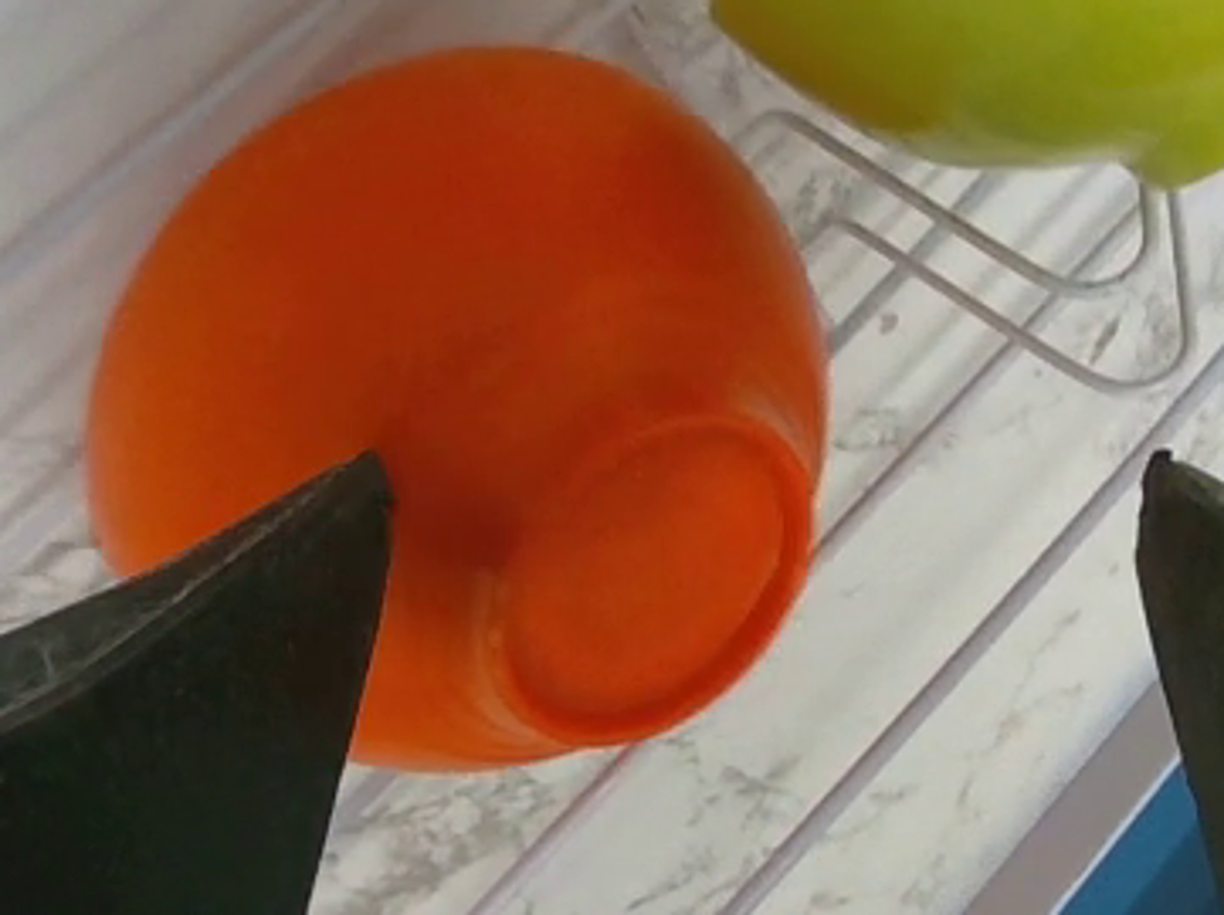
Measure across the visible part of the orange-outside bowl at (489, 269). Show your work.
Actual size ≈ 9.6 cm
Edge pixels: (202, 183), (775, 633)
Size in the image = √((775 − 202)² + (633 − 183)²) = 729 px
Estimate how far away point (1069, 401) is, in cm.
34.8
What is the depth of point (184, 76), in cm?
18.8
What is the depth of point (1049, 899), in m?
0.19
